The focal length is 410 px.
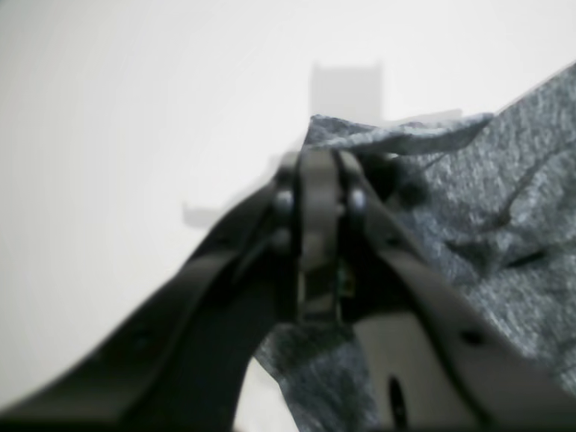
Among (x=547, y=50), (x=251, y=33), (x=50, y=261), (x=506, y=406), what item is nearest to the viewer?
(x=506, y=406)

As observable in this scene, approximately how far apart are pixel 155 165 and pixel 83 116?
75 mm

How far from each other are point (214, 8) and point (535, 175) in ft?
0.649

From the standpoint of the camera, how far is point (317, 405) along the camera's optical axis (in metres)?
0.209

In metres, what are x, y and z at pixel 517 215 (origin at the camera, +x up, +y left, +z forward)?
(0.000, -0.100, 0.169)

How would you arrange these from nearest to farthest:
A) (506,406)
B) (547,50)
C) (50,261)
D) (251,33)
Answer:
(506,406)
(547,50)
(251,33)
(50,261)

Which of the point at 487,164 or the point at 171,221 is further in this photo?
the point at 171,221

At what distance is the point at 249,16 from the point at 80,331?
0.251 m

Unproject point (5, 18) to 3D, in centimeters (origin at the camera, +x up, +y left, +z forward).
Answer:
(15.5, 22.0, 32.8)

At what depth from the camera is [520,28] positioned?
0.171 metres

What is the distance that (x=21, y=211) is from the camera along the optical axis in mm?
333

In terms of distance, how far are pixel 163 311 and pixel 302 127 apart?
0.167m

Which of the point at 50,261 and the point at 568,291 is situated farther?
the point at 50,261

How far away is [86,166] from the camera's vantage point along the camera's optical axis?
29.8cm

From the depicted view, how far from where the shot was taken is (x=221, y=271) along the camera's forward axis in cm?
7.9

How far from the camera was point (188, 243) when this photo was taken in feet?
0.856

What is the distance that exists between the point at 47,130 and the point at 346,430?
291 millimetres

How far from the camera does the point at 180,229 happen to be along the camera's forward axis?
0.263 m

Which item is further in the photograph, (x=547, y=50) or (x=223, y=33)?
(x=223, y=33)

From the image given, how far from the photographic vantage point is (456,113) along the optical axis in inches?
7.28

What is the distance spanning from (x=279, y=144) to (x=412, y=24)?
9.1 cm

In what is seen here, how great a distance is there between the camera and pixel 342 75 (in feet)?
0.685

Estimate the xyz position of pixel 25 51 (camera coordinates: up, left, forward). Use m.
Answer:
(0.125, 0.199, 0.320)
